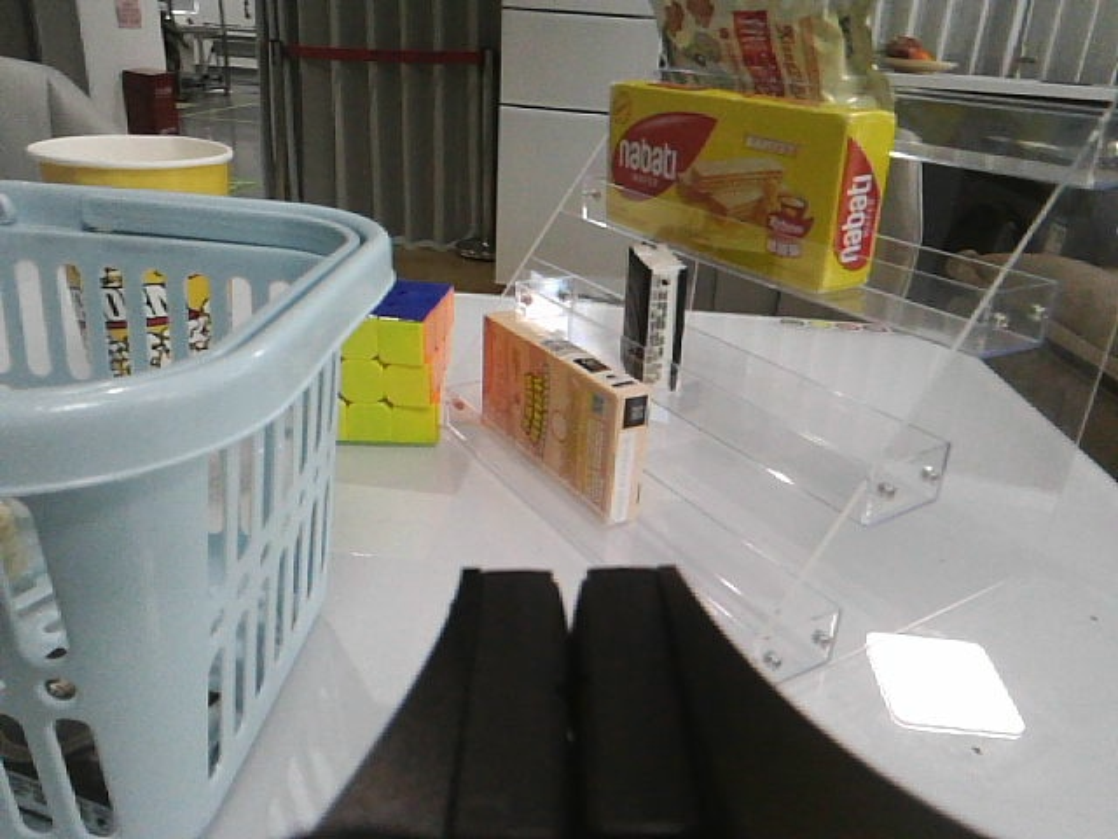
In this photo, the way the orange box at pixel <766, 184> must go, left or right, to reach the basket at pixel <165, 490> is left.
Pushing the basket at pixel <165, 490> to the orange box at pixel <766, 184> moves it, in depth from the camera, farther
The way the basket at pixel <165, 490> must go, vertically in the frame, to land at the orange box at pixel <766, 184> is up.
